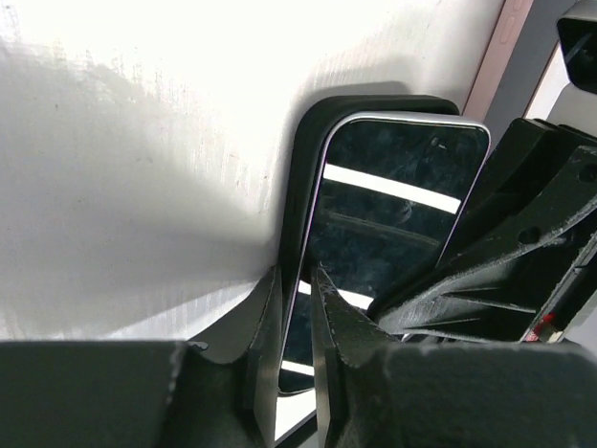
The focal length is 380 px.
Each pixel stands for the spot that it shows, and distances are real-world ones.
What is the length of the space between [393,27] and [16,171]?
12.0cm

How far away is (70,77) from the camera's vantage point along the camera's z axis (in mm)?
72

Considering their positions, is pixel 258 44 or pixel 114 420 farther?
pixel 258 44

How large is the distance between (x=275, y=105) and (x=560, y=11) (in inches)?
7.43

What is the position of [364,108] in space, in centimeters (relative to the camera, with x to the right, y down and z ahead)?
(2.1, -3.7, 12.2)

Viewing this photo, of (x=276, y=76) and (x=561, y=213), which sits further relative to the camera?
(x=561, y=213)

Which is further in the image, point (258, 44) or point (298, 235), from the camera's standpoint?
point (298, 235)

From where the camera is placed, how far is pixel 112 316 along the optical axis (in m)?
0.105

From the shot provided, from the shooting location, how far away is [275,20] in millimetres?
97

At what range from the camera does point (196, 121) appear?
95 mm

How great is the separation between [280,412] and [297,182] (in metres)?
0.167

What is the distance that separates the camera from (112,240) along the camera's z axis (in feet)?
0.309

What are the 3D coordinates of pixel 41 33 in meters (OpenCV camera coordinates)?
(-0.045, -0.033, 0.066)

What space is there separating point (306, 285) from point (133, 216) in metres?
0.075

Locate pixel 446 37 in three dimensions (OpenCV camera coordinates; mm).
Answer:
(62, -78, 157)

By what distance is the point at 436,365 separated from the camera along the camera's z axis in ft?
0.105

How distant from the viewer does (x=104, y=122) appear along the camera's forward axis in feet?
0.262

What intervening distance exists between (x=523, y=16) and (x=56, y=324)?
219mm

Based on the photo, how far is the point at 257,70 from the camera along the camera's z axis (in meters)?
0.100

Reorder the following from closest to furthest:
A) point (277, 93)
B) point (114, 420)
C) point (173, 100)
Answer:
1. point (114, 420)
2. point (173, 100)
3. point (277, 93)

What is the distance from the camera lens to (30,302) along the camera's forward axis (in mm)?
87

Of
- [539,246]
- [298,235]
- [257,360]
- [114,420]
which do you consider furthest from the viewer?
[539,246]
